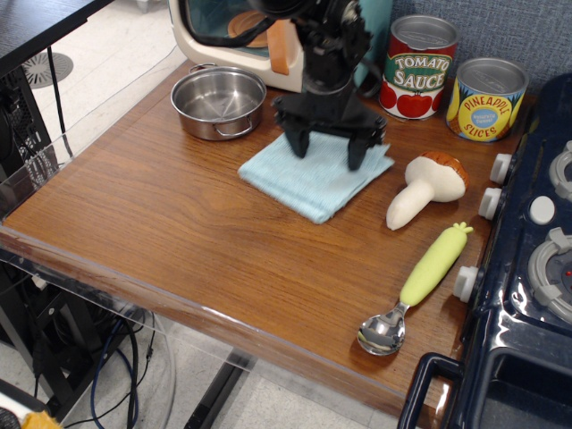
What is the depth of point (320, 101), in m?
0.45
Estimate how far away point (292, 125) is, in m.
0.49
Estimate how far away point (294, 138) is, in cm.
50.2
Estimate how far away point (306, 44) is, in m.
0.41
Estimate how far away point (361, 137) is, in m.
0.48
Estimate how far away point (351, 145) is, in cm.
48.1
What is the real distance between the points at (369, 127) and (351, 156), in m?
0.04
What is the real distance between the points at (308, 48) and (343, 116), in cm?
7.8
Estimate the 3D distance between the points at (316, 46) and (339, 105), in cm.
6.0
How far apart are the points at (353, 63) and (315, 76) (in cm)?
3.2
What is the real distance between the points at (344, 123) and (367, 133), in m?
0.02
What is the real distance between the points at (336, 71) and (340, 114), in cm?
5.3
